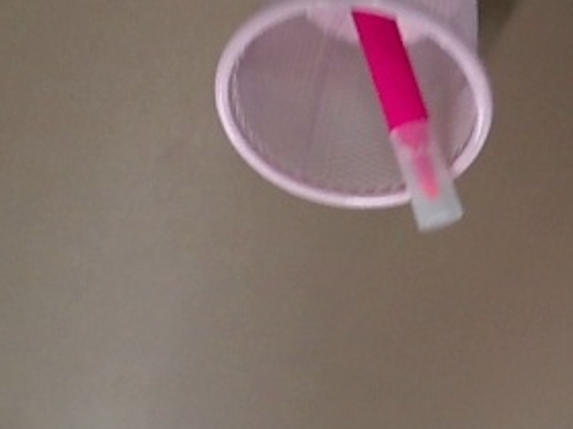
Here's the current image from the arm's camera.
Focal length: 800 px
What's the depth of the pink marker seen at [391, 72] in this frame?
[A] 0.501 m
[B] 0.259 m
[B]
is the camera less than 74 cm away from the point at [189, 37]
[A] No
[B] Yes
[B]
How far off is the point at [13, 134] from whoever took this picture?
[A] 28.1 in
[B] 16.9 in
[B]
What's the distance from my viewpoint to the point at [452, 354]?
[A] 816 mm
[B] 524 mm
[B]
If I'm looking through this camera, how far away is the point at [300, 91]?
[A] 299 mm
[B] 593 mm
[A]
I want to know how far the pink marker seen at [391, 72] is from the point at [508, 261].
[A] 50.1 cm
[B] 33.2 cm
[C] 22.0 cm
[C]
